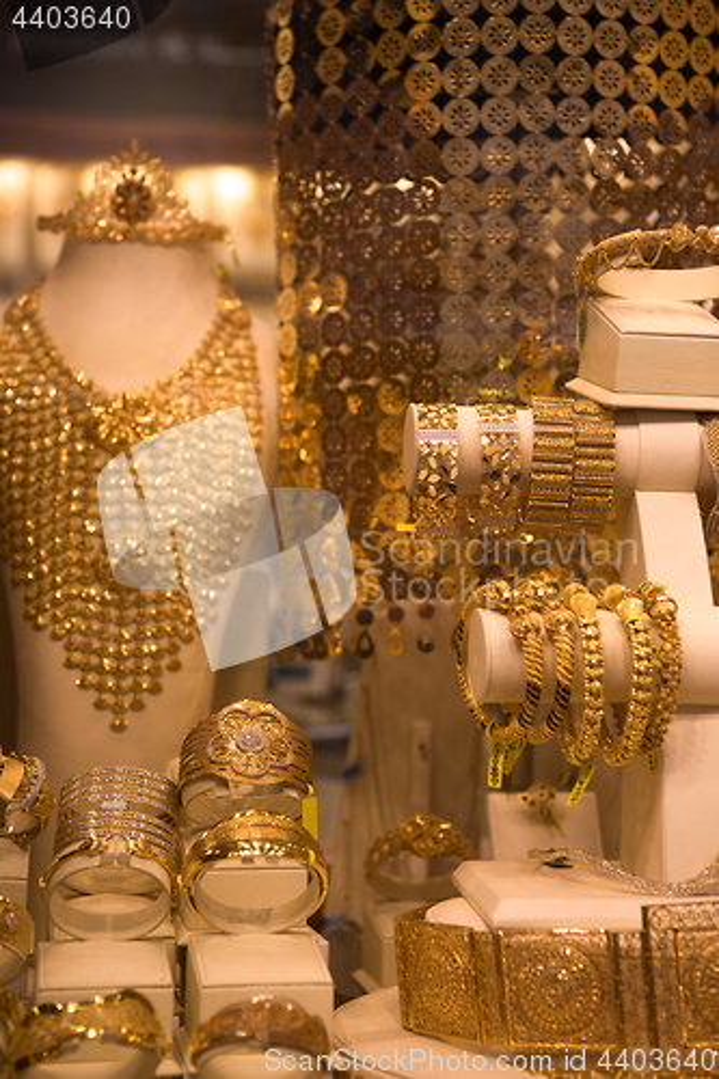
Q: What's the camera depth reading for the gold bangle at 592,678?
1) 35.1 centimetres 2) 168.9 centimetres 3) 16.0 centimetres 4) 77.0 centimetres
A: 4)
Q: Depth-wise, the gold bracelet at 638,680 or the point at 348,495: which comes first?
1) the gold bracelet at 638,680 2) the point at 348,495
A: 1)
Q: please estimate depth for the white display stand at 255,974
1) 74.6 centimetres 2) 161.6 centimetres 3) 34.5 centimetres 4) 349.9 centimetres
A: 1)
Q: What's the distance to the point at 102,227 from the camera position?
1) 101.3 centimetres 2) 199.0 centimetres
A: 1)
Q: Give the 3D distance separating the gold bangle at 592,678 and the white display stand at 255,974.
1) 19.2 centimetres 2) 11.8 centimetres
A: 1)
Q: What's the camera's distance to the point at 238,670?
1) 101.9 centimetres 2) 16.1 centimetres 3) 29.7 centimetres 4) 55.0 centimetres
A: 1)
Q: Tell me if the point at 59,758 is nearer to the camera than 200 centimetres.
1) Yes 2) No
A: 1)
